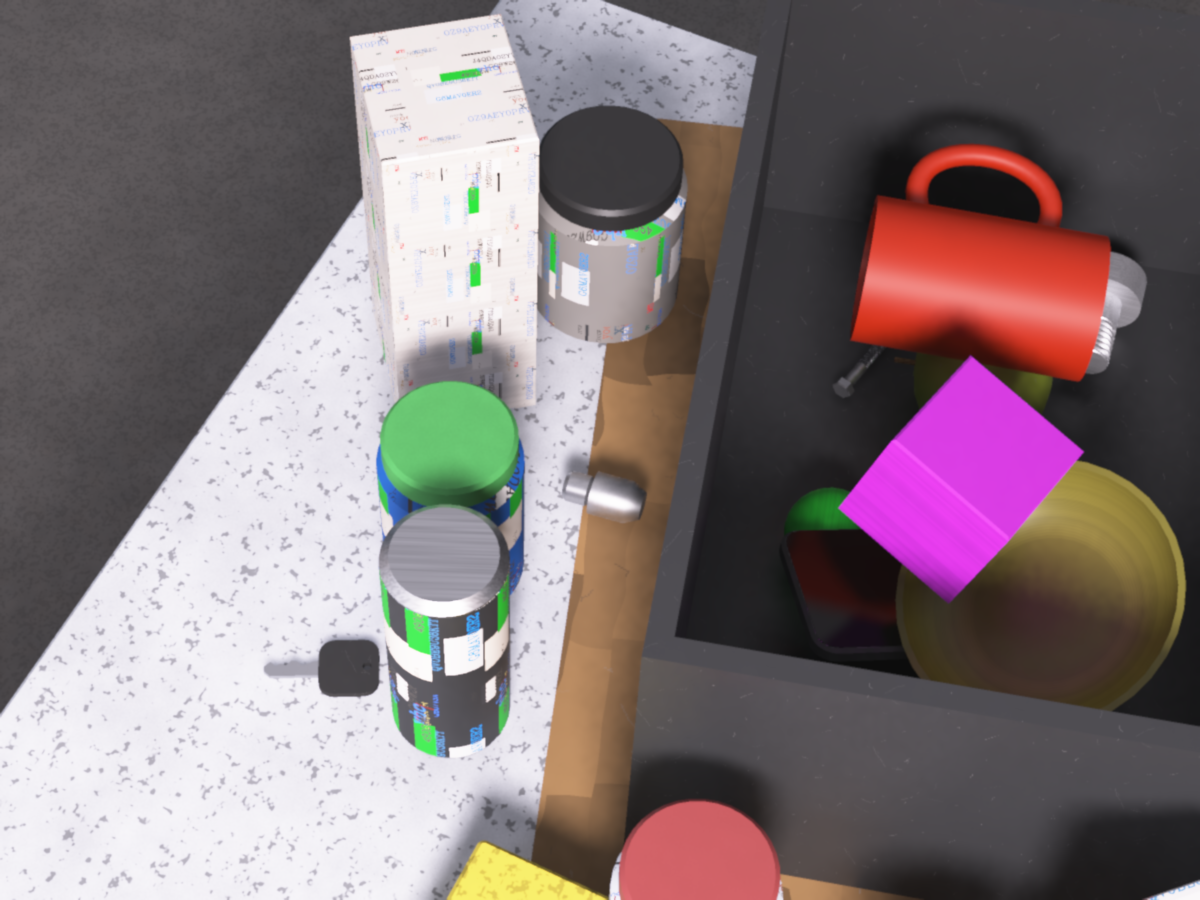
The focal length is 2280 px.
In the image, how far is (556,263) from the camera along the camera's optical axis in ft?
3.613

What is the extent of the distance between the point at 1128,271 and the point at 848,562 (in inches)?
9.30

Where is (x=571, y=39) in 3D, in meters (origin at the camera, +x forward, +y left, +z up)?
(1.266, 0.016, 0.227)

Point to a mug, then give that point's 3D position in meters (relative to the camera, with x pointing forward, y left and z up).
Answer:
(981, 275), at (1.004, -0.168, 0.077)

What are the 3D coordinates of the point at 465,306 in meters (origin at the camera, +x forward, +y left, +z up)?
(1.047, 0.062, 0.066)

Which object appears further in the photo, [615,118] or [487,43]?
[615,118]

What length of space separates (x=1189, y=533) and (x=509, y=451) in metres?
0.342

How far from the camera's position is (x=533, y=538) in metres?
1.083

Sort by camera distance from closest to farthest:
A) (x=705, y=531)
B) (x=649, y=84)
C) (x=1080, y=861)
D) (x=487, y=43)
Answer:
(x=1080, y=861), (x=487, y=43), (x=705, y=531), (x=649, y=84)

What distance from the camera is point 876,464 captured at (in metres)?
0.932

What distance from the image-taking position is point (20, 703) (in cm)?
102.6

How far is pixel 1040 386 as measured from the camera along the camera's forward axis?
107.1 cm

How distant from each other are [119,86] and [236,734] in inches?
49.00

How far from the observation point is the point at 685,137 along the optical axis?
122.6 cm

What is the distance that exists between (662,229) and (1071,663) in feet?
0.928

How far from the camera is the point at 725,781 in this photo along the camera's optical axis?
3.037 ft

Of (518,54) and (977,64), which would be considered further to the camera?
(518,54)

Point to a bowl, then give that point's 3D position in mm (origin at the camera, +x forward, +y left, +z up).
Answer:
(1058, 601), at (980, -197, -65)

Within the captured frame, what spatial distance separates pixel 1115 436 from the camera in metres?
1.121
